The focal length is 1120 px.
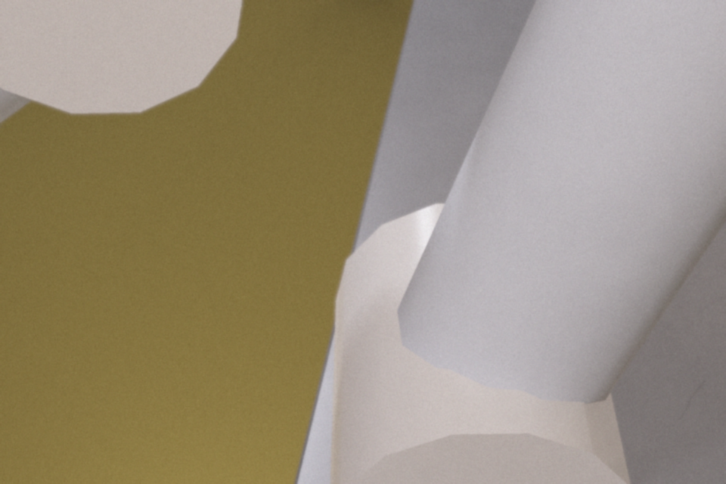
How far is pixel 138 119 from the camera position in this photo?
7.336 ft

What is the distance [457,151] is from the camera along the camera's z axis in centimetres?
72.3

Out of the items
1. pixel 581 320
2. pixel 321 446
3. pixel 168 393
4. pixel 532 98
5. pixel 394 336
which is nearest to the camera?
pixel 532 98

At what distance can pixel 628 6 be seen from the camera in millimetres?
239

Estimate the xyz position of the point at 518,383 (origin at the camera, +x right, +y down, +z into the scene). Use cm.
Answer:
(4.2, 3.9, 30.5)

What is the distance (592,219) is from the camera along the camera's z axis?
267 mm

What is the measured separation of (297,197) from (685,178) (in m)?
1.785

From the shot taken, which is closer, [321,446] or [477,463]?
[477,463]

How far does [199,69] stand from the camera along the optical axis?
0.314 meters

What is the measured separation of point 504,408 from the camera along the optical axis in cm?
30.2

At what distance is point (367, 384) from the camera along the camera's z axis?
0.329m

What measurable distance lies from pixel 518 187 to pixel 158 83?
110 millimetres

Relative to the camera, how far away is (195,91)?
2.303 metres

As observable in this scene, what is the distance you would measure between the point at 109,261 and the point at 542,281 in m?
1.704

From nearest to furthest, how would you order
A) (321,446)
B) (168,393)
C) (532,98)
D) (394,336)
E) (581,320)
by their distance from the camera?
(532,98) → (581,320) → (394,336) → (321,446) → (168,393)

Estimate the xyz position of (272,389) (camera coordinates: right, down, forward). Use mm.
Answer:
(-136, 223, 1685)

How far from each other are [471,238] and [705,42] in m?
0.084

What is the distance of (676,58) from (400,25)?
228.2 centimetres

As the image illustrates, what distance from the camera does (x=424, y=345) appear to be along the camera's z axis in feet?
1.047

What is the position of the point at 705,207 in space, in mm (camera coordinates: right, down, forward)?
(82, -8, 267)

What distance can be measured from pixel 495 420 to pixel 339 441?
56 mm

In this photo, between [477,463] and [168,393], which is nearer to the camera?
[477,463]
